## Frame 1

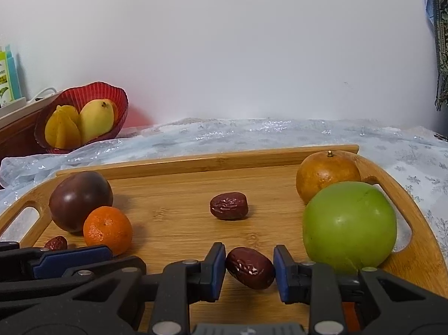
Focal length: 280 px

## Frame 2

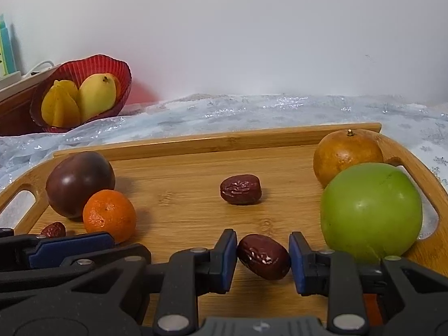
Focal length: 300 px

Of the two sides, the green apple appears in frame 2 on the right.
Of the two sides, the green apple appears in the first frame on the right.
